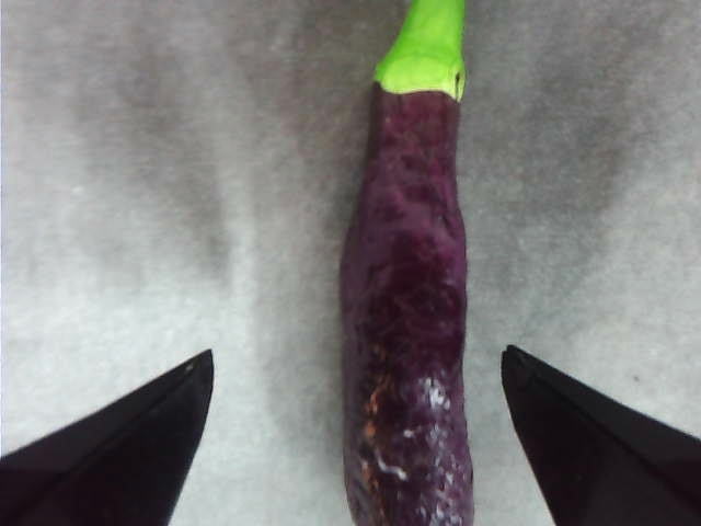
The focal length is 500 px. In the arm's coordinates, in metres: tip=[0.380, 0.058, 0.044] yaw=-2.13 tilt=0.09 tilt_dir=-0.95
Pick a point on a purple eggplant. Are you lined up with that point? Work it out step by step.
Purple eggplant: at (408, 329)
Spot straight below the gripper: (358, 364)
Error right in the image ≈ 0.012 m
Error up in the image ≈ 0.013 m
Image right, in the arm's axes = (cos(yaw), sin(yaw)) = (cos(-2.13), sin(-2.13)) = (-0.531, -0.848)
Image up, in the arm's axes = (-sin(yaw), cos(yaw)) = (0.848, -0.531)
Move = error right × image right + error up × image up = 0.012 × (-0.531, -0.848) + 0.013 × (0.848, -0.531) = (0.005, -0.017) m
Goal = tip + move = (0.380, 0.058) + (0.005, -0.017) = (0.385, 0.041) m
Distance to move = √(0.005² + (-0.017)²) = 0.018 m
Lined up (within 0.02 m)? 0.018 < 0.02, so yes
